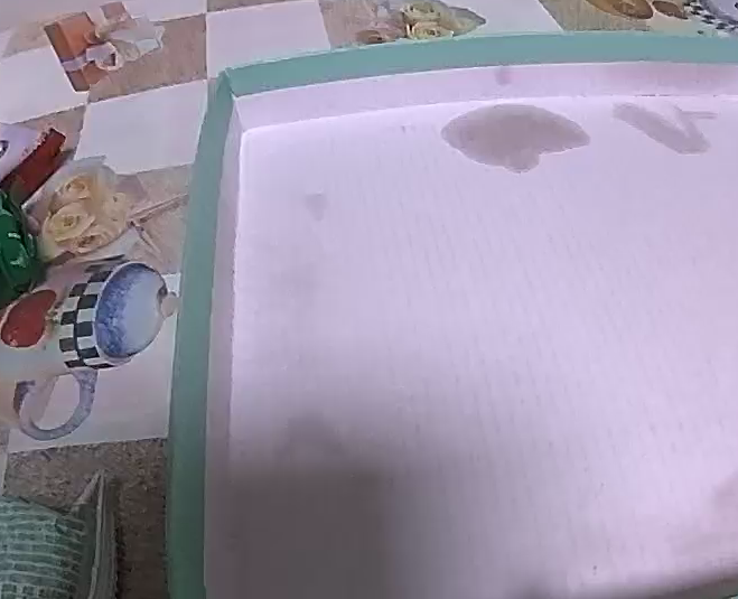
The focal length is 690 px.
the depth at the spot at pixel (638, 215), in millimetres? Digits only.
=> 238
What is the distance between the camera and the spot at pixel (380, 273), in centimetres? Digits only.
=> 22.0
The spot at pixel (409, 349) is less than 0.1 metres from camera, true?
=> No.
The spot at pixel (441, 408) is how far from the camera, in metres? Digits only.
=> 0.187
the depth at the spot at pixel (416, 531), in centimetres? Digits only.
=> 16.4
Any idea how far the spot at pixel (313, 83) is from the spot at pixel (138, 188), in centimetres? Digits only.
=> 8.3
